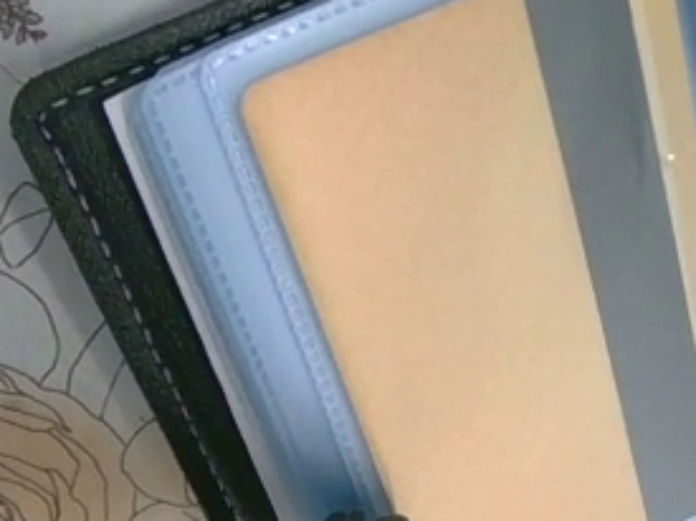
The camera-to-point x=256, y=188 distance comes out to 5.0 inches.
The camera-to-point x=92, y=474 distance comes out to 5.5 inches.
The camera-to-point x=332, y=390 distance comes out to 5.3 inches.
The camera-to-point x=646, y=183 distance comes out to 5.5 inches.
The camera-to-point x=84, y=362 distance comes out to 5.4 inches.
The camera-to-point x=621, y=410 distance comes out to 5.9 inches.
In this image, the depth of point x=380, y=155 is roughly 5.1 inches.
